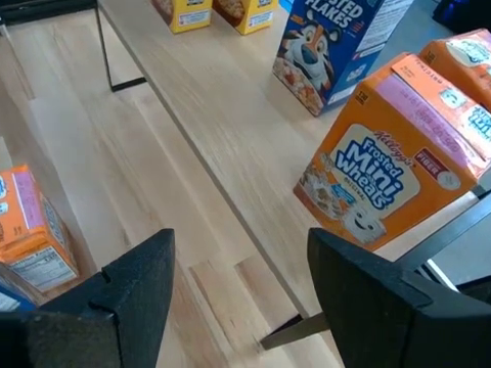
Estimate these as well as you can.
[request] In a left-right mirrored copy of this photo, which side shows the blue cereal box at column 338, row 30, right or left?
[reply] left
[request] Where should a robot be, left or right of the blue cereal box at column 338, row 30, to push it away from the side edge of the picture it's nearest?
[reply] right
